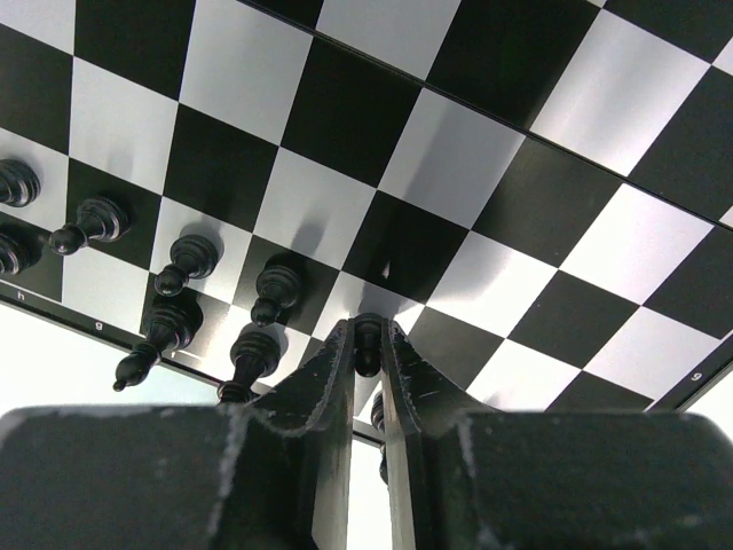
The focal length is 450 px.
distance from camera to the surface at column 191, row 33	12.0 centimetres.
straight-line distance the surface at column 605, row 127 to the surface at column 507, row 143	2.6 centimetres.
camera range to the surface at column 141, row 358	14.8 centimetres.
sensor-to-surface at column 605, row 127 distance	12.0 centimetres.
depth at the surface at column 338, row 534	9.5 centimetres.
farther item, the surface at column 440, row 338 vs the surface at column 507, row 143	The surface at column 440, row 338.
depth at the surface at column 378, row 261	14.9 centimetres.
